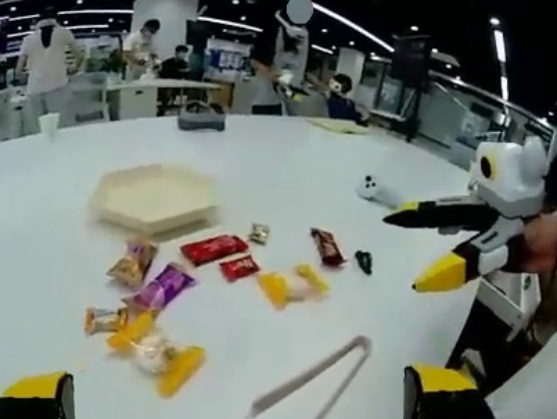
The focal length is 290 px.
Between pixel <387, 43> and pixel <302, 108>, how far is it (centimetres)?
roughly 475.1 cm

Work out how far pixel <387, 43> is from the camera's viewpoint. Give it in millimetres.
roughly 4961 mm

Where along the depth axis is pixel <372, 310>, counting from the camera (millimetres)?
roughly 330 mm

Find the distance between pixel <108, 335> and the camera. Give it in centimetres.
roughly 21.9 cm

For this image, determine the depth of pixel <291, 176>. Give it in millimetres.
roughly 682 mm

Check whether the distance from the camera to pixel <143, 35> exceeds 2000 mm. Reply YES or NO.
YES

